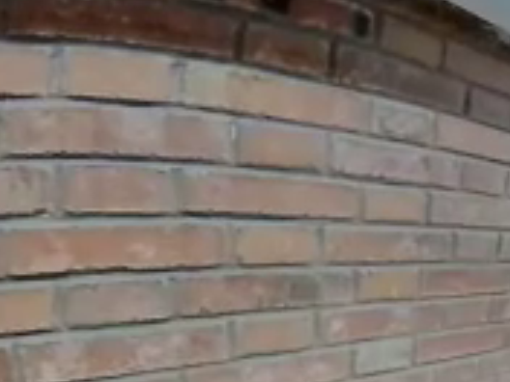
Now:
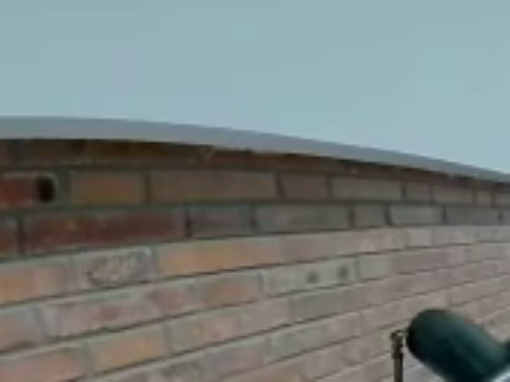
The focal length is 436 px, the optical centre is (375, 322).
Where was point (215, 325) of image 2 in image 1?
[465, 208]
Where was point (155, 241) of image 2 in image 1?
[439, 108]
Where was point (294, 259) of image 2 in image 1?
out of view
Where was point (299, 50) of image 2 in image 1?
out of view
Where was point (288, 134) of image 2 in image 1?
out of view
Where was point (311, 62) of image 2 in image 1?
out of view
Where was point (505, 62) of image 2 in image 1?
out of view
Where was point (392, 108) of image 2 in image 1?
out of view
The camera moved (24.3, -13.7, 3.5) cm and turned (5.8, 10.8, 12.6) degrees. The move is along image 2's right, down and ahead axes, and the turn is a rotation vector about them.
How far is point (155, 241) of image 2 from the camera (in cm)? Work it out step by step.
Match in image 1: (439, 108)
Lens distortion: too large to triangulate
Depth ≈ 61.0 cm
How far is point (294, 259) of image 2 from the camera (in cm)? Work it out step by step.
Match in image 1: out of view, so can't triangulate
Depth ≈ 81.2 cm
